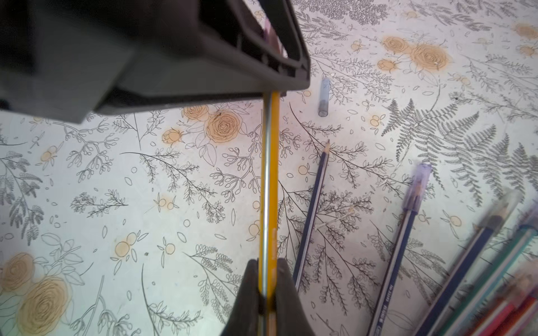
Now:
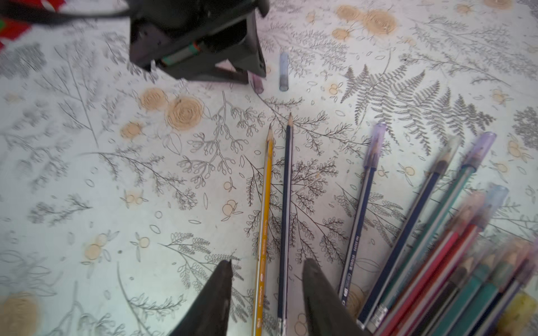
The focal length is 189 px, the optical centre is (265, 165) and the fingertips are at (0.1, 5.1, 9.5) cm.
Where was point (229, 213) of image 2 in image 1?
[255, 233]
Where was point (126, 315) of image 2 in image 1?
[143, 321]
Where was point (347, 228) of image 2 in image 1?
[379, 273]
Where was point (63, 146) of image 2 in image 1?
[110, 143]
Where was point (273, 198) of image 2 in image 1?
[302, 226]
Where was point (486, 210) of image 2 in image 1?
out of view
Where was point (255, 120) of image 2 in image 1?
[291, 142]
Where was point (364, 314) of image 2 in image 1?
out of view
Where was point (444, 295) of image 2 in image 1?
out of view
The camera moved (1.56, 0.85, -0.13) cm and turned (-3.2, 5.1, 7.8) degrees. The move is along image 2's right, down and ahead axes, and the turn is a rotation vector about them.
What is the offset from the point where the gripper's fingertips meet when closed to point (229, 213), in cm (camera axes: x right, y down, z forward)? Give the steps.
Match in image 1: (255, 233)
Lens distortion: small
Without the rotation = (255, 233) rotated by (3.2, -5.1, -7.8) degrees = (247, 224)
Disparity in x = 247 - 229 = 18 px
Pixels from centre = 247 - 265 = -18 px
Depth = (focal length * move right - pixels from centre * move ahead) / disparity = (189 * 1.56 - (-18) * (-0.13)) / 18 = (294.84 - 2.34) / 18 = 292.5 / 18 = 16.2 cm
Right of the camera ≈ -3.1 cm
Down from the camera ≈ 3.9 cm
Offset = (right, down, depth) - fingertips = (-3.1, 3.9, 16.2) - (0.1, 5.1, 9.5) = (-3.2, -1.2, 6.7) cm
Between the fingers? no
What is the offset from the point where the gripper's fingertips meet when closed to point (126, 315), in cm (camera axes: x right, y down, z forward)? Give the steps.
Match in image 1: (143, 321)
Lens distortion: small
Without the rotation = (143, 321) rotated by (3.2, -5.1, -7.8) degrees = (147, 328)
Disparity in x = 147 - 126 = 21 px
Pixels from centre = 147 - 265 = -118 px
Depth = (focal length * move right - pixels from centre * move ahead) / disparity = (189 * 1.56 - (-118) * (-0.13)) / 21 = (294.84 - 15.34) / 21 = 279.5 / 21 = 13.3 cm
Right of the camera ≈ -9.8 cm
Down from the camera ≈ 9.9 cm
Offset = (right, down, depth) - fingertips = (-9.8, 9.9, 13.3) - (0.1, 5.1, 9.5) = (-9.9, 4.8, 3.8) cm
Between the fingers? no
